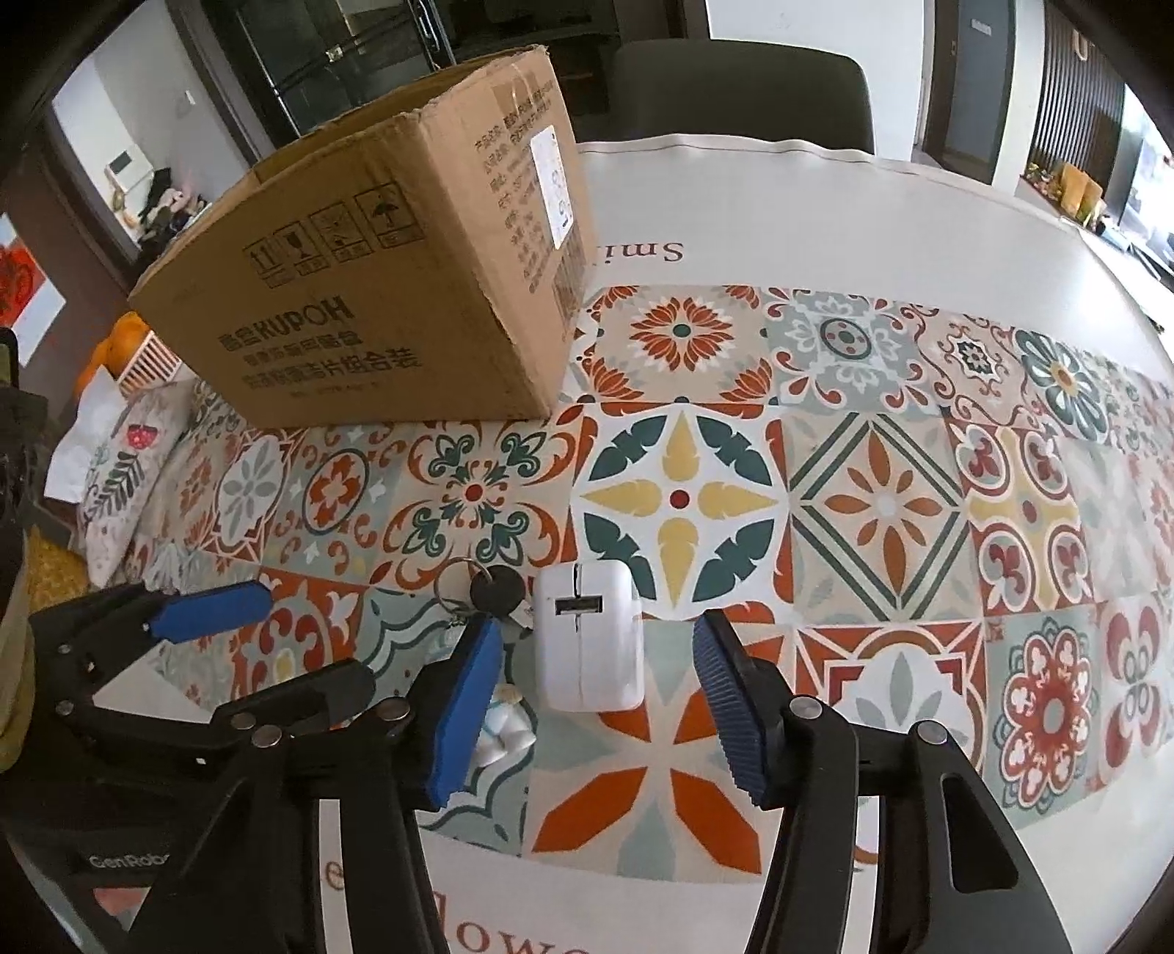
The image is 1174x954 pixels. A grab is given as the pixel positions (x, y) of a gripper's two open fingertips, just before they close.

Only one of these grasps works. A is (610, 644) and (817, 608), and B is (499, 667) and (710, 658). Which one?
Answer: B

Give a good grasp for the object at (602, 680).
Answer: [[525, 649], [677, 644]]

